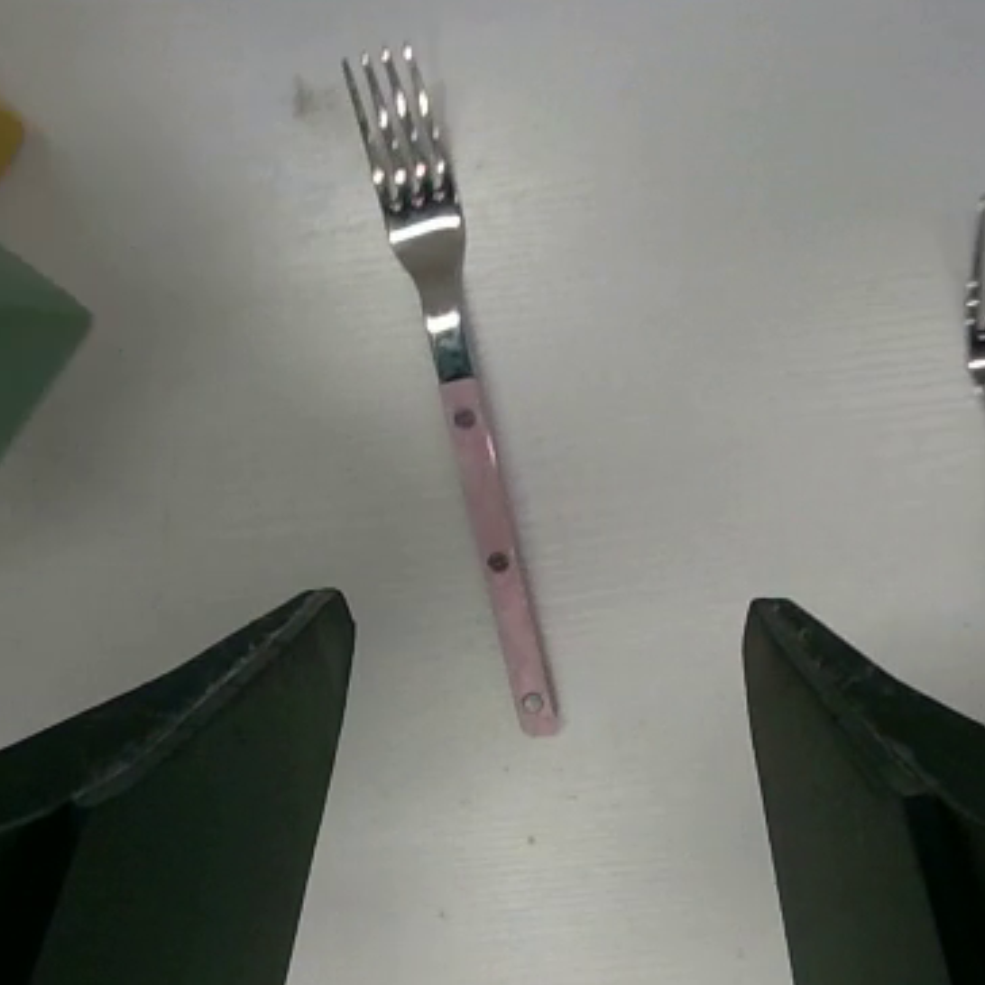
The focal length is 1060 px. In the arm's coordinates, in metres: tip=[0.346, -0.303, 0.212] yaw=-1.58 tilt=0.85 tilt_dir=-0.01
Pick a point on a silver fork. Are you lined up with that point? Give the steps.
Silver fork: pixel (399, 128)
Where the gripper would land if lowered straight down: (569, 528)
Gap right in the picture ≈ -0.054 m
Gap up in the picture ≈ 0.126 m
Picture right, in the arm's axes = (cos(yaw), sin(yaw)) = (cos(-1.58), sin(-1.58)) = (-0.009, -1.000)
Picture up, in the arm's axes = (-sin(yaw), cos(yaw)) = (1.000, -0.009)
Move = gap right · picture right + gap up · picture up = -0.054 · (-0.009, -1.000) + 0.126 · (1.000, -0.009) = (0.126, 0.053) m
Target = tip + move = (0.346, -0.303) + (0.126, 0.053) = (0.472, -0.250) m
Distance to move = √(0.126² + 0.053²) = 0.137 m
Lined up (within 0.02 m)? 0.137 ≥ 0.02, so no
